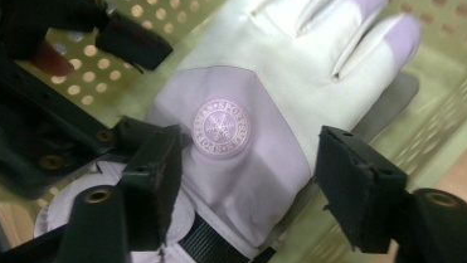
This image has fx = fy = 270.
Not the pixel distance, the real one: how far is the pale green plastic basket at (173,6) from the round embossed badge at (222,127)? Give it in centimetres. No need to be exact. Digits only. 14
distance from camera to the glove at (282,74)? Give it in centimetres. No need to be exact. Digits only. 14
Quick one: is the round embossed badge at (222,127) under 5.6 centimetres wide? Yes
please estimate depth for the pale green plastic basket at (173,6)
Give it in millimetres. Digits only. 221
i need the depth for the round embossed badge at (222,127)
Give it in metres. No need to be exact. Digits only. 0.13
